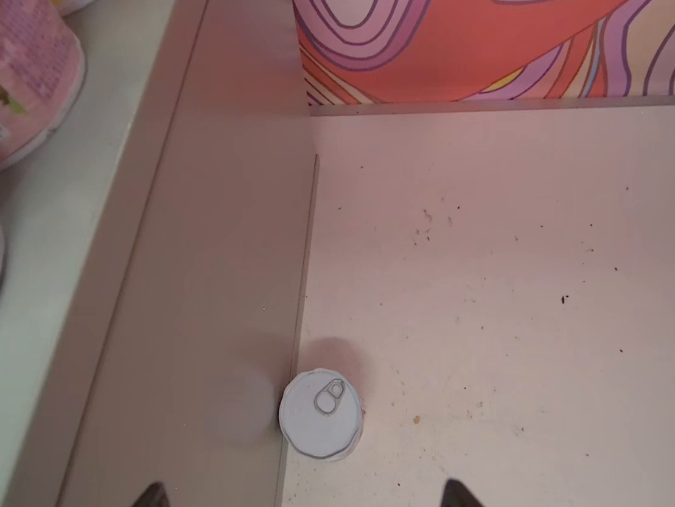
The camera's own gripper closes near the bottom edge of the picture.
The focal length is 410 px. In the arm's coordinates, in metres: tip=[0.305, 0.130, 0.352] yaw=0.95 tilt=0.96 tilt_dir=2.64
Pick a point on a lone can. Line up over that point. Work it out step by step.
Lone can: at (319, 413)
Where the gripper would land: (350, 500)
Offset right in the picture ≈ -0.021 m
Offset up in the picture ≈ 0.065 m
Picture right, in the arm's axes = (cos(yaw), sin(yaw)) = (cos(0.95), sin(0.95)) = (0.582, 0.813)
Picture up, in the arm's axes = (-sin(yaw), cos(yaw)) = (-0.813, 0.582)
Move = offset right × picture right + offset up × picture up = -0.021 × (0.582, 0.813) + 0.065 × (-0.813, 0.582) = (-0.065, 0.021) m
Goal = tip + move = (0.305, 0.130) + (-0.065, 0.021) = (0.240, 0.151) m
Distance to move = √((-0.065)² + 0.021²) = 0.068 m
Lined up to begin with (within 0.02 m)? 0.068 ≥ 0.02, so no
